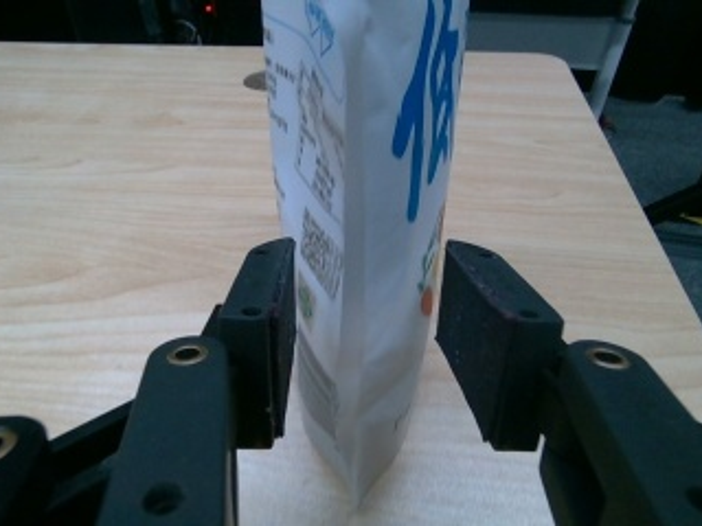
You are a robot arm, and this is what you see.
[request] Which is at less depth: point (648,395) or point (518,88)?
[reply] Point (648,395), it seems.
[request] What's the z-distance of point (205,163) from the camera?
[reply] About 11.8 in from the camera.
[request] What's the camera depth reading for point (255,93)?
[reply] Its depth is about 15.0 in.
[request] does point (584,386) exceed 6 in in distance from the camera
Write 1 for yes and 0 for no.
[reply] 0
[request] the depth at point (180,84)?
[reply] I'd estimate 15.8 in.
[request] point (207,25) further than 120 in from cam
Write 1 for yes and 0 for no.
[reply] 0
